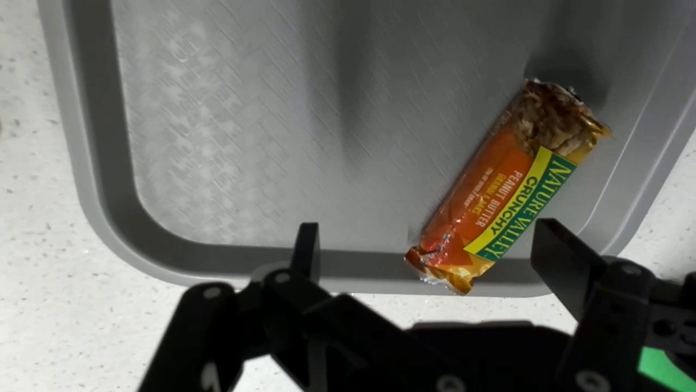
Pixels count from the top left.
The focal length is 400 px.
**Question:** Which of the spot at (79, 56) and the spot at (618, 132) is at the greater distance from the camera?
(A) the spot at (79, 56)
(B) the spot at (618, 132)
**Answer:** B

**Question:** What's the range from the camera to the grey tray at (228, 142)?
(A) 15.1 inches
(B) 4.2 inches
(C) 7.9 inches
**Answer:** C

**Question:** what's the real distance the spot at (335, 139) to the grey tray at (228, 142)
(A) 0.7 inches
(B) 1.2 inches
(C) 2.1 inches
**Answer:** C

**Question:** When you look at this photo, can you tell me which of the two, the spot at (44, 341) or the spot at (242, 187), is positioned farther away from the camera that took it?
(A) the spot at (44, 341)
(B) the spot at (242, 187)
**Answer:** A

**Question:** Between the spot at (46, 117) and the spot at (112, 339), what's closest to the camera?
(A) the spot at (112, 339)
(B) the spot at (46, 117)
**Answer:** B

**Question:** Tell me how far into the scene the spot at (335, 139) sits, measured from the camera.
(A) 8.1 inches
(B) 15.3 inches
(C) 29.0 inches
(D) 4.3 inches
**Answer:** A

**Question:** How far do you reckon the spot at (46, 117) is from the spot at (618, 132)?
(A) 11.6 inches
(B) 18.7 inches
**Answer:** A

